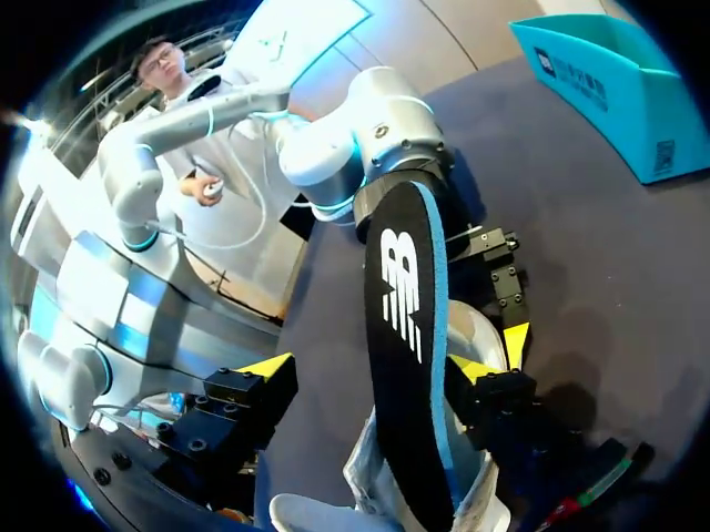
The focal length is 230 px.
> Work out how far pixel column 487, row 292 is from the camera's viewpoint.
Estimated at 21.2 cm.
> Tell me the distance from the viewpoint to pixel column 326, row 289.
Approximately 41.2 cm.
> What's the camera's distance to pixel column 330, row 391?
The camera is 29.4 cm from pixel column 330, row 391.
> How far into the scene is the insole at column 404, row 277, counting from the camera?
It's 9.9 cm away.
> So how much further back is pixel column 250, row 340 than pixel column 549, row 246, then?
My estimate is 49.9 cm.
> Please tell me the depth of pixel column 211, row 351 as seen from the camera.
55.2 cm, roughly.
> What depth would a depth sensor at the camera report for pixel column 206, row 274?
It's about 94.1 cm away.
